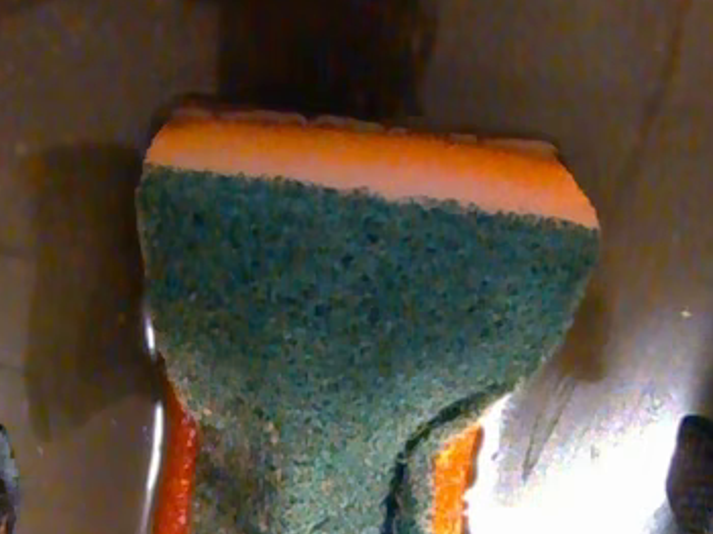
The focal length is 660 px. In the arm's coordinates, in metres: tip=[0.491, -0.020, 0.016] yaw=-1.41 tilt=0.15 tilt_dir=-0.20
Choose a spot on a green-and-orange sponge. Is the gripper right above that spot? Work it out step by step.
Green-and-orange sponge: at (367, 325)
Spot straight below the gripper: (342, 458)
Gap right in the image ~ 0.003 m
Gap up in the image ~ 0.026 m
Image right, in the arm's axes = (cos(yaw), sin(yaw)) = (cos(-1.41), sin(-1.41)) = (0.160, -0.987)
Image up, in the arm's axes = (-sin(yaw), cos(yaw)) = (0.987, 0.160)
Move = gap right * image right + gap up * image up = 0.003 * (0.160, -0.987) + 0.026 * (0.987, 0.160) = (0.026, 0.001) m
Target = tip + move = (0.491, -0.020) + (0.026, 0.001) = (0.517, -0.019) m
Length of the move = sqrt(0.026**2 + 0.001**2) = 0.026 m
Lined up (within 0.02 m)? 0.026 >= 0.02, so no
